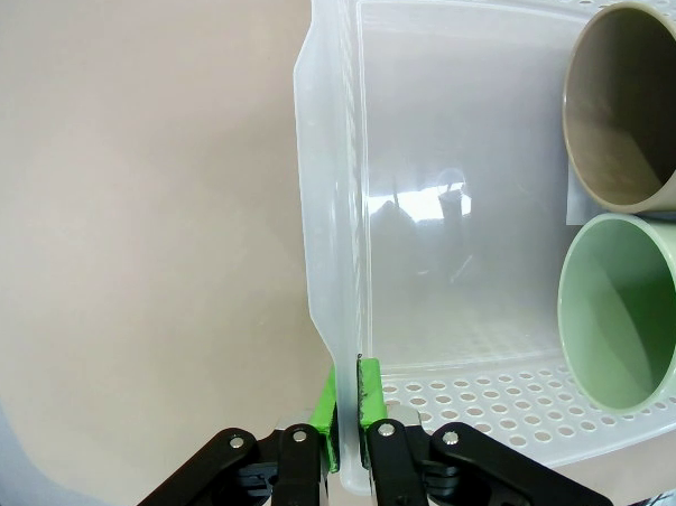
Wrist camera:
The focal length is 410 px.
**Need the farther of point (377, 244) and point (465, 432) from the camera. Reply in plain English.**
Point (377, 244), I'd say.

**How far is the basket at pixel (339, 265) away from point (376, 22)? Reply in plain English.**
Close to 152 mm.

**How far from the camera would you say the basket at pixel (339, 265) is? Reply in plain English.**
The camera is 111 mm from the basket at pixel (339, 265).

